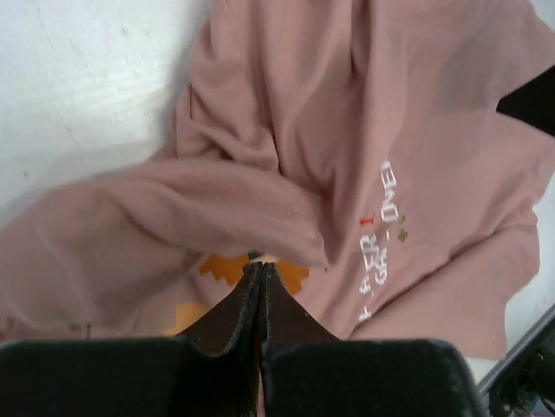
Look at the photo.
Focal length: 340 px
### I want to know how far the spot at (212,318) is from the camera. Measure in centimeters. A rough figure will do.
9 cm

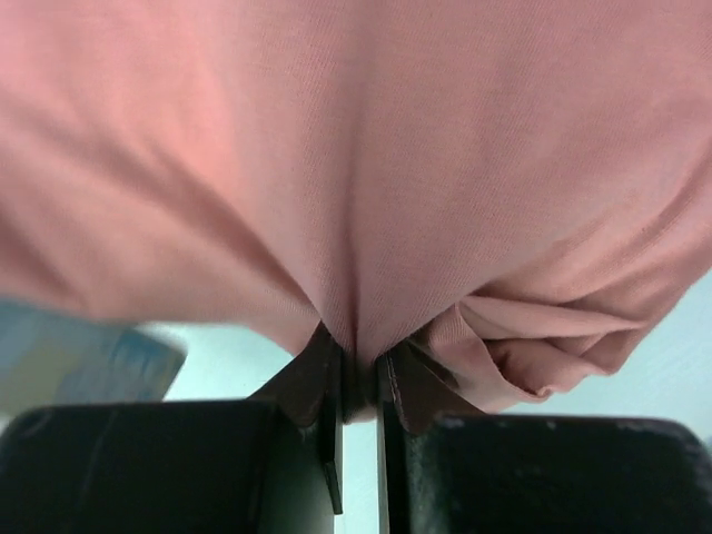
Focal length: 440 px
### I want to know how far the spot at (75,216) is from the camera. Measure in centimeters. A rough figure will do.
16 cm

